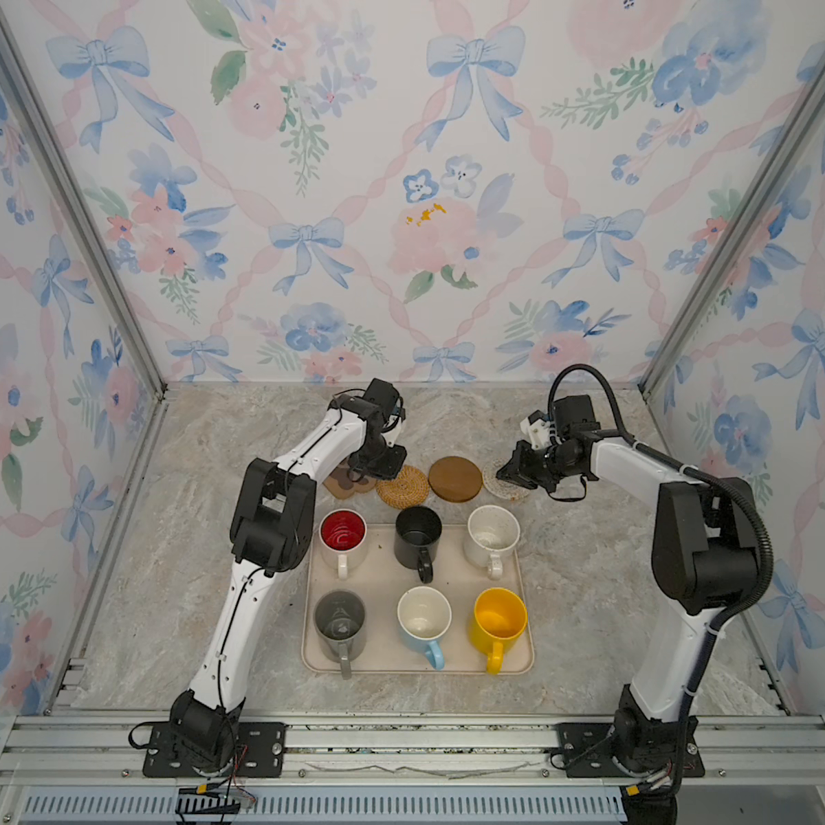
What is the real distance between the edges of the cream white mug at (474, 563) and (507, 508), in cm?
11.6
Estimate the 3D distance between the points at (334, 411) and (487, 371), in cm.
58.1
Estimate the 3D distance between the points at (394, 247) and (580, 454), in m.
0.53
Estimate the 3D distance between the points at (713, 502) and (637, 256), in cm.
62.2
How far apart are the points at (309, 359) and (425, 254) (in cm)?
36.7
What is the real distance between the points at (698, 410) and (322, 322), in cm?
82.7
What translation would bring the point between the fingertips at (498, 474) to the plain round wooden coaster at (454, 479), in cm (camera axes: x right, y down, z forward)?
-7.8, 1.4, 5.9
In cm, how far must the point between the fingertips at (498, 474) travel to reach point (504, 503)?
6.8
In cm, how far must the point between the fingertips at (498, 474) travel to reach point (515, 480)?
8.0
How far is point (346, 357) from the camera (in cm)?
120.8
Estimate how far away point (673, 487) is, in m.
0.56
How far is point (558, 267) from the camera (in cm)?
102.7
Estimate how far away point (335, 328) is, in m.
1.15
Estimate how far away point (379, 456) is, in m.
0.93
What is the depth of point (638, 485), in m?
0.65
